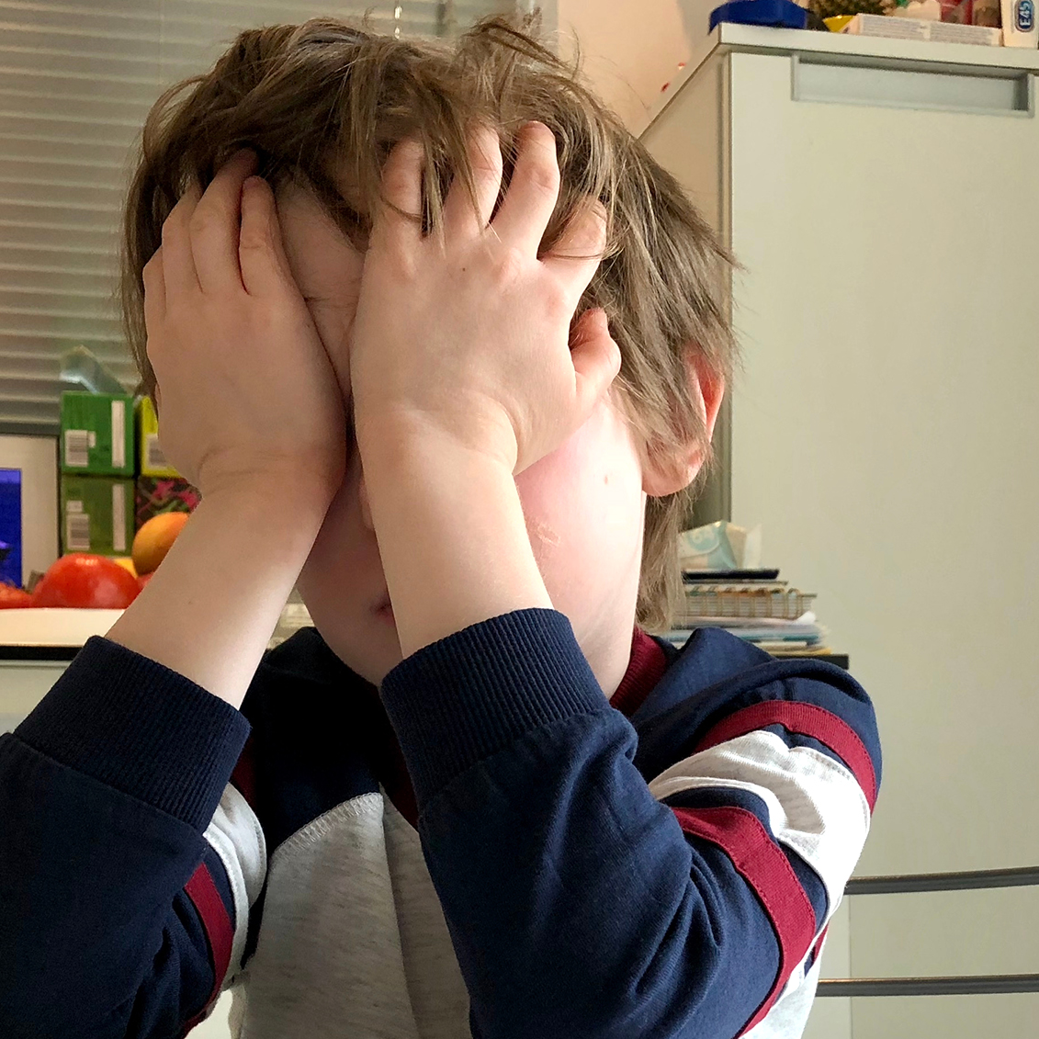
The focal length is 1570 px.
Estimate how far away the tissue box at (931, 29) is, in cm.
210.9
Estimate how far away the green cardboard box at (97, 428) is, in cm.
229.3
